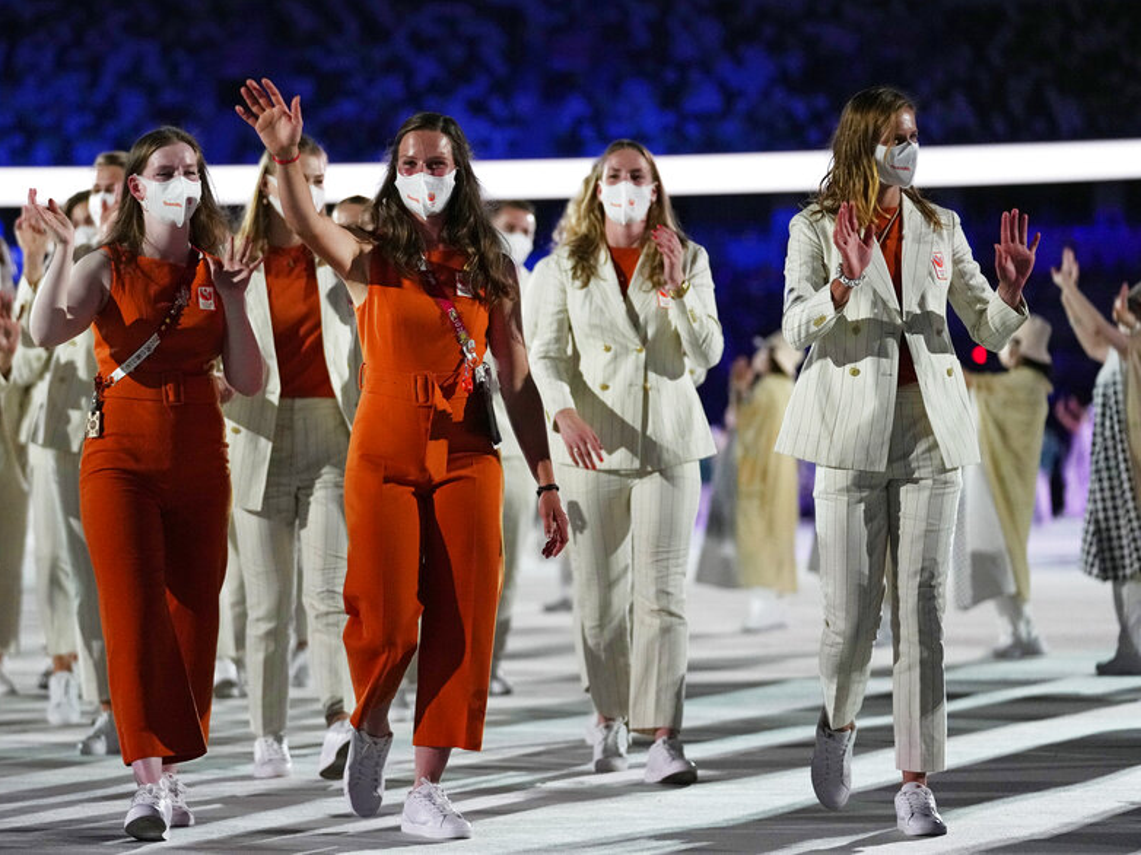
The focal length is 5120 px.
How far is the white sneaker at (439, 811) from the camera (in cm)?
1264.0
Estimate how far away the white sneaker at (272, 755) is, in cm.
1450.0
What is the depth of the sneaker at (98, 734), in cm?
1560.0
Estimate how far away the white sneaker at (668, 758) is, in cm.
1433.0
